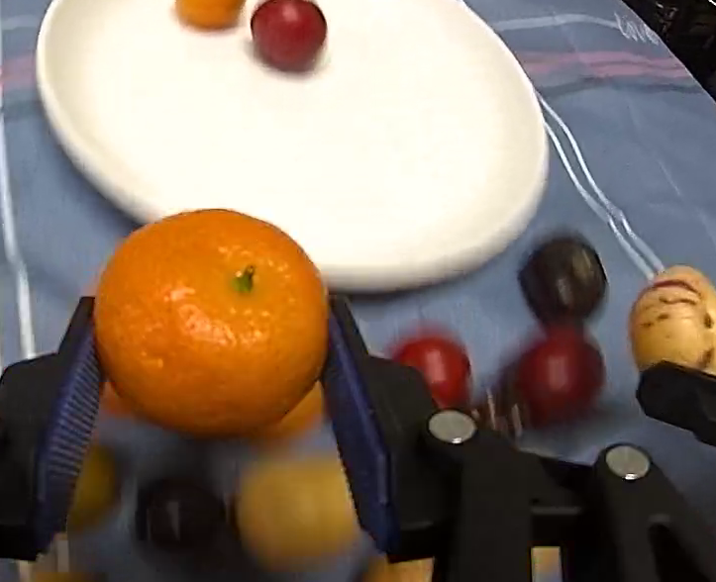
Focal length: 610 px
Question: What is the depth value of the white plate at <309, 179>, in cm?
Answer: 27.1 cm

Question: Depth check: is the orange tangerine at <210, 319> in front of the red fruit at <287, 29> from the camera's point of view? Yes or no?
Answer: yes

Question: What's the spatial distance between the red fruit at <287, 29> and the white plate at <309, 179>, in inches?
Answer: 3.1 in

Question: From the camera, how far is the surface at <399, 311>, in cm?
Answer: 25.1 cm

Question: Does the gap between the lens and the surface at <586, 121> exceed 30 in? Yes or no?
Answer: no

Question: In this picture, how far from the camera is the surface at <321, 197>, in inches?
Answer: 10.5 in

